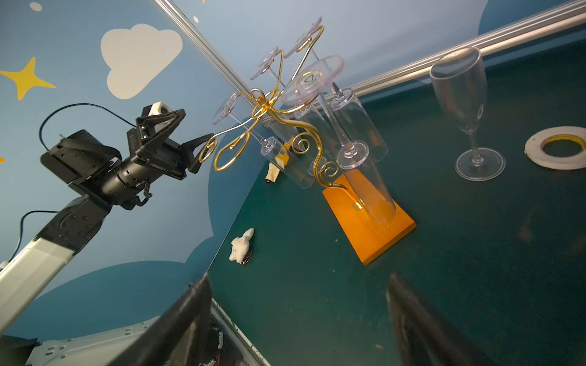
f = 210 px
Q1. Which is at less depth: pixel (457, 12) or pixel (249, 26)?
A. pixel (457, 12)
B. pixel (249, 26)
A1. A

Q2. Which is at less depth: pixel (150, 201) or pixel (462, 328)?
A. pixel (150, 201)
B. pixel (462, 328)
A2. B

Q3. Which is at less depth: pixel (64, 19) or pixel (475, 32)?
A. pixel (64, 19)
B. pixel (475, 32)
A3. B

